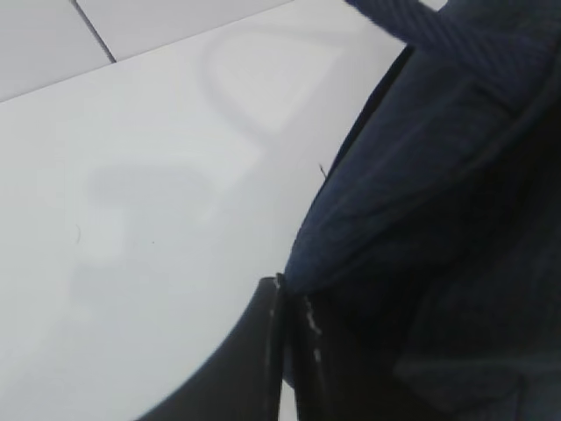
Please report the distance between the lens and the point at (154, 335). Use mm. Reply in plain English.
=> The estimated depth of the point at (154, 335) from the camera is 328 mm.
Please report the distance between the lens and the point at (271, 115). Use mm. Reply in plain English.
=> The estimated depth of the point at (271, 115) from the camera is 413 mm.
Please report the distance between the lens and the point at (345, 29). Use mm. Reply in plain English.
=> The estimated depth of the point at (345, 29) from the camera is 450 mm.
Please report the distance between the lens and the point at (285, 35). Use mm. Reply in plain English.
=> The estimated depth of the point at (285, 35) from the camera is 470 mm.
